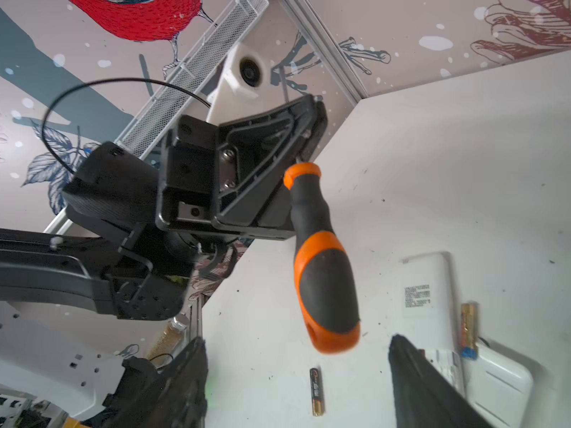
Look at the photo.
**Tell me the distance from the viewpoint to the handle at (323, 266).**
0.10 meters

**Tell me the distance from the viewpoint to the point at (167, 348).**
0.61 meters

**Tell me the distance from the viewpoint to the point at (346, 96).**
0.71 meters

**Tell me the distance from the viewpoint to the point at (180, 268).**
0.24 meters

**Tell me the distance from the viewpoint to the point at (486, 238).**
0.23 meters

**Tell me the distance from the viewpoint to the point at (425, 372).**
0.07 meters

